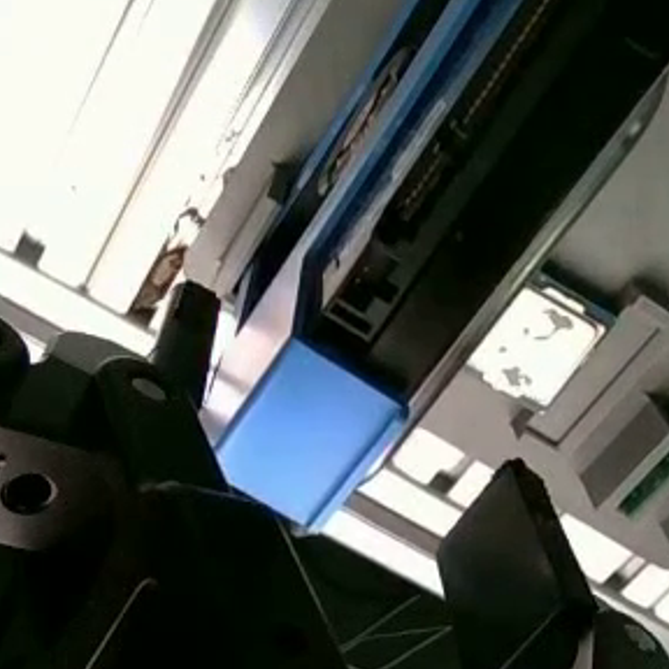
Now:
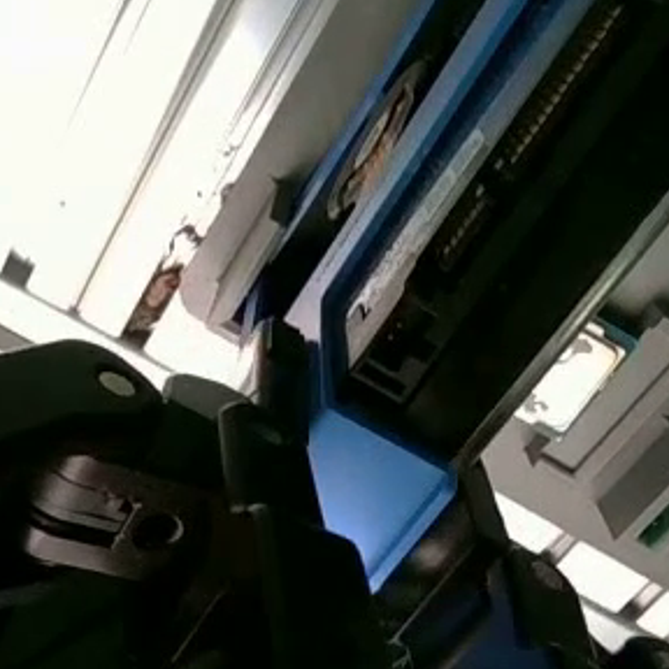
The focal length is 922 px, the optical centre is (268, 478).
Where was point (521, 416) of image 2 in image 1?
[506, 388]
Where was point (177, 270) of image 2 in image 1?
[181, 251]
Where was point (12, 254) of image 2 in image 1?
[25, 235]
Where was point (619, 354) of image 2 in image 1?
[599, 330]
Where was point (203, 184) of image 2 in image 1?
[206, 168]
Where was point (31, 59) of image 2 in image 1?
[44, 49]
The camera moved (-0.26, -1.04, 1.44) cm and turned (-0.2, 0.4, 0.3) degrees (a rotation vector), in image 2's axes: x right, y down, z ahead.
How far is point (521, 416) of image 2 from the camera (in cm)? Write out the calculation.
Match in image 1: (506, 388)
Lens distortion: small
Corrected for the turn = (506, 388) rotated by (0.2, -0.4, -0.3) degrees = (499, 384)
Parallax in y = 384 − 416 = -32 px
Pixels from centre = 384 − 478 = -94 px
Depth = (focal length × move down − pixels from centre × move ahead) / parallax = (922 × (-1.04) − (-94) × 1.44) / (-32) = (-958.88 − (-135.36)) / (-32) = -823.52 / (-32) = 25.7 cm
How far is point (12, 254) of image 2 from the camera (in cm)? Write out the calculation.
Match in image 1: (25, 235)
Lens distortion: small
Corrected for the turn = (25, 235) rotated by (0.2, -0.4, -0.3) degrees = (17, 232)
Parallax in y = 232 − 254 = -22 px
Pixels from centre = 232 − 478 = -246 px
Depth = (focal length × move down − pixels from centre × move ahead) / parallax = (922 × (-1.04) − (-246) × 1.44) / (-22) = (-958.88 − (-354.24)) / (-22) = -604.64 / (-22) = 27.5 cm
